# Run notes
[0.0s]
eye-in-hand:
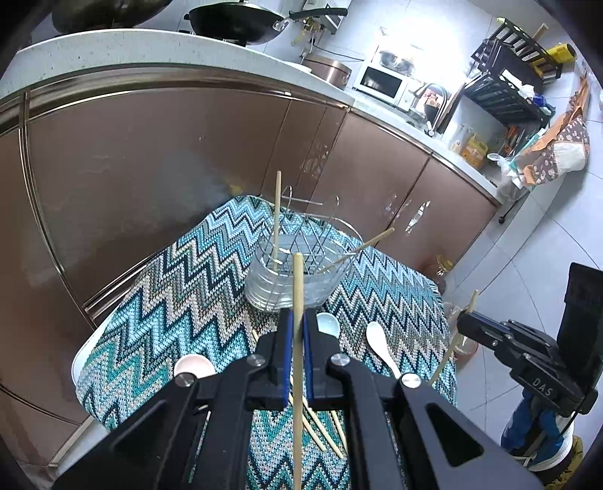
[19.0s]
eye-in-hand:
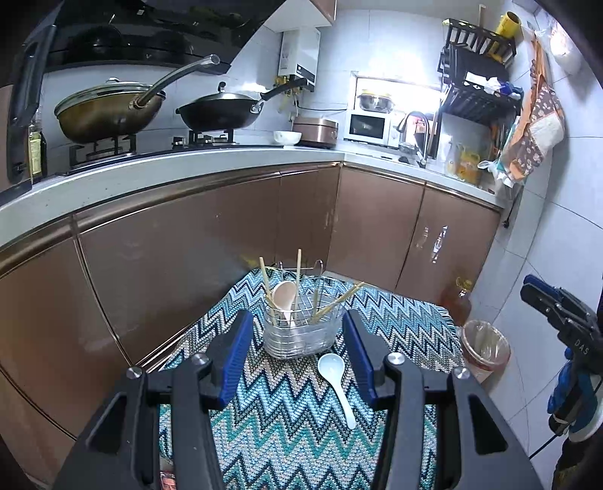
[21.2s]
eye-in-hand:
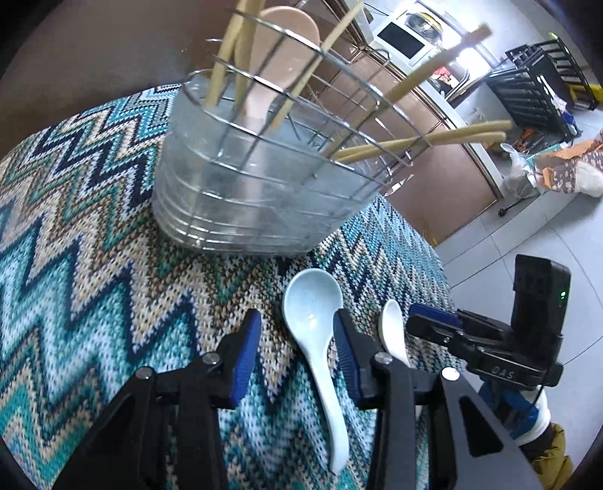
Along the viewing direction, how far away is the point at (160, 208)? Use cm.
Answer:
roughly 11.8 cm
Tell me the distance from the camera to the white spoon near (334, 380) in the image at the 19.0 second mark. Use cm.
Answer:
roughly 36.5 cm
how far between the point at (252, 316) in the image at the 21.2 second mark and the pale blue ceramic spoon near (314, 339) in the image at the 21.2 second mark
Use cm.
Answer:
roughly 5.9 cm
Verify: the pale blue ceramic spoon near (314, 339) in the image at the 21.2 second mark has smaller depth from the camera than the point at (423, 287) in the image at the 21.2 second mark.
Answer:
yep
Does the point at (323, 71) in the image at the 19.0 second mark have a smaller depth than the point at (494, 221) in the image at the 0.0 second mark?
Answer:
nope
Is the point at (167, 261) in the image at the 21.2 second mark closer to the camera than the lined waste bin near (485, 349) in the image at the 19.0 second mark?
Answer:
yep
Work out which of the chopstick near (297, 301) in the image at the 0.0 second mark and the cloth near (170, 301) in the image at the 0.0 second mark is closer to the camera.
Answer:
the chopstick
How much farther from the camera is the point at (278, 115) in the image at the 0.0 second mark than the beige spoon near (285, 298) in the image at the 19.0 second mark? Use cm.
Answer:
10.2 cm
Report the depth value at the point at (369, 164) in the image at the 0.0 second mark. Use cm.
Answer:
roughly 104.9 cm
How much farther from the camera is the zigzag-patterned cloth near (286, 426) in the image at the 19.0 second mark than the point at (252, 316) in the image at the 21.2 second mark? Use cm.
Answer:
17.4 cm
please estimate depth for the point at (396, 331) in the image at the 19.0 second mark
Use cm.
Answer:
roughly 49.3 cm
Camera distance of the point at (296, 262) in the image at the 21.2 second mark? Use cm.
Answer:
roughly 19.2 cm
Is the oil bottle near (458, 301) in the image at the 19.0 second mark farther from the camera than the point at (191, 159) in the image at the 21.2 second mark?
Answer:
yep
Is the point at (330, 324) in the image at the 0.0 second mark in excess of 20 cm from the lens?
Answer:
yep
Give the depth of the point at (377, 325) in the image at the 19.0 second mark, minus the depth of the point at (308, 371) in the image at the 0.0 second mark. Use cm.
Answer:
43.4 cm
